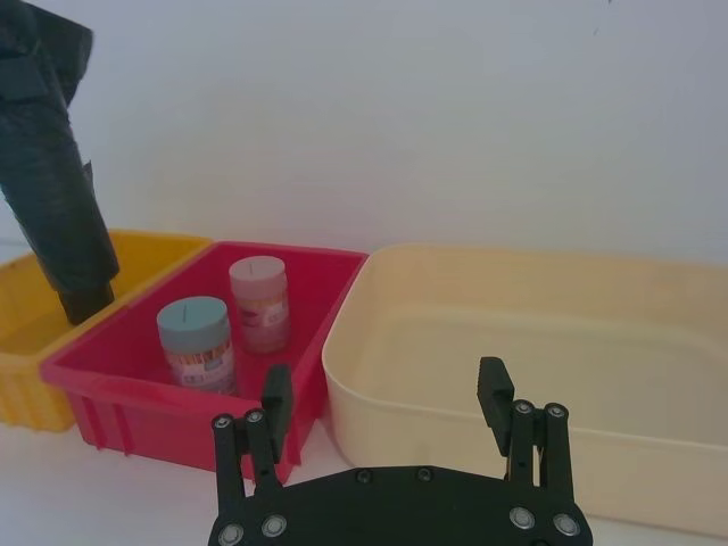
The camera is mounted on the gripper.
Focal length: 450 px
Along the viewing direction, how far away is the point at (207, 300)? -> 32.9 centimetres
Along the viewing direction, how far away is the point at (107, 29)? -> 47.3 centimetres
Along the viewing direction, how far away is the point at (631, 237)? -> 43.2 centimetres
Along the viewing direction, how far away is the point at (527, 316)? -> 45.0 centimetres
